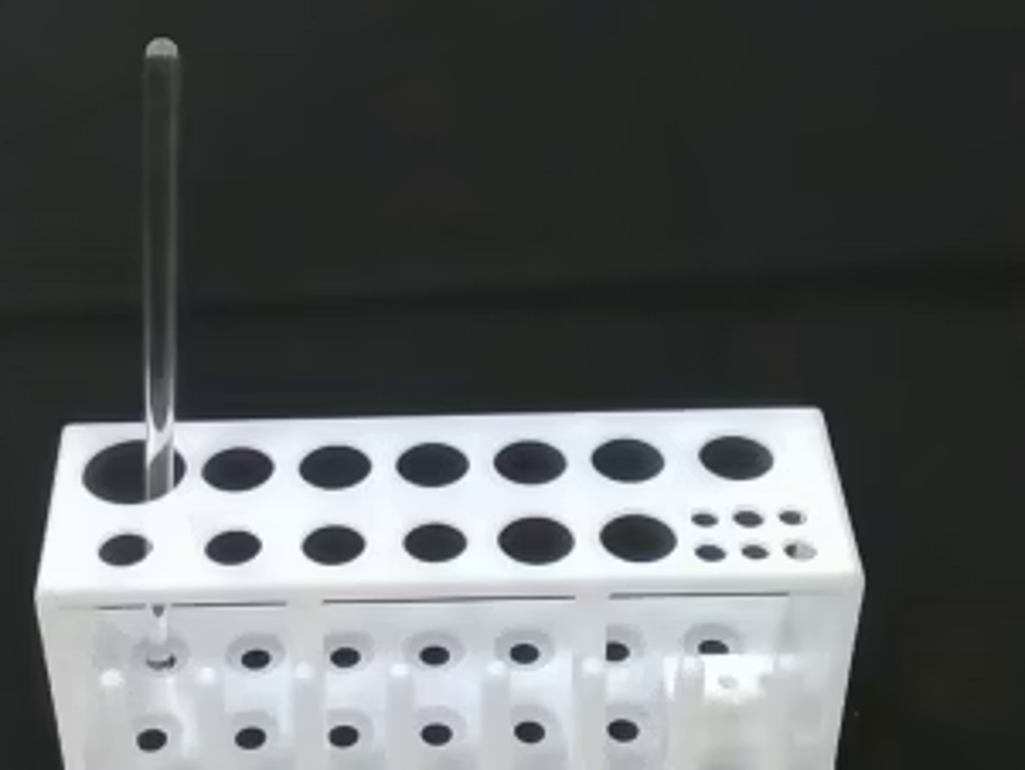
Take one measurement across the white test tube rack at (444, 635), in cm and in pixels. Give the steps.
Real span ≈ 22.7 cm
Opposite edges: (46, 651), (856, 636)
Span in pixels = √((856 − 46)² + (651 − 636)²) = 810 px
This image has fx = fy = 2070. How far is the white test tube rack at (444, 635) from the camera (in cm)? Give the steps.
Depth = focal length × real span ÷ span in pixels = 2070 × 22.7 ÷ 810 = 58.0 cm
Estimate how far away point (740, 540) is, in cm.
57.9
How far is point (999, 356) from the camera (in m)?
0.77
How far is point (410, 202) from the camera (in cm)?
85.6
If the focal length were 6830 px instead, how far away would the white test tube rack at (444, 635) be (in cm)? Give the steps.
Depth = focal length × real span ÷ span in pixels = 6830 × 22.7 ÷ 810 = 191.4 cm
